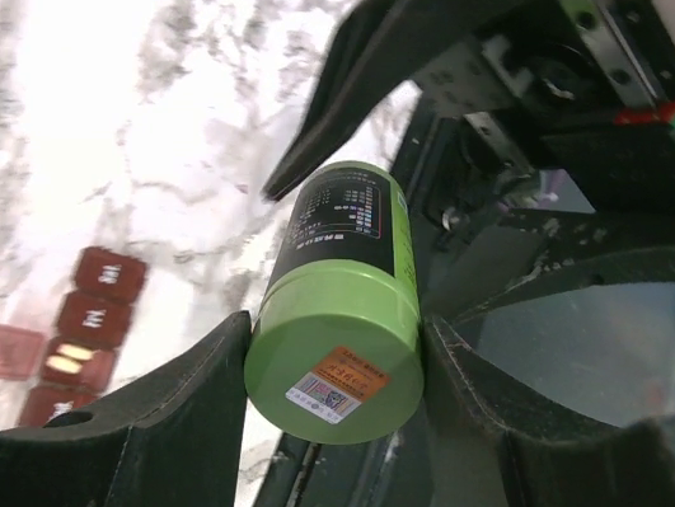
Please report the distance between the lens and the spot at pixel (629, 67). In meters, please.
0.136 m
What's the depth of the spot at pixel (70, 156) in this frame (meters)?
0.330 m
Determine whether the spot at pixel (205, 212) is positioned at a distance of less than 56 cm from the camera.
yes
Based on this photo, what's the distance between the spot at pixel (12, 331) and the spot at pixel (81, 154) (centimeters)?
12.3 cm
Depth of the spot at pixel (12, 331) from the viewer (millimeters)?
272 mm
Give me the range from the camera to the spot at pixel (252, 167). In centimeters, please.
38.9 cm
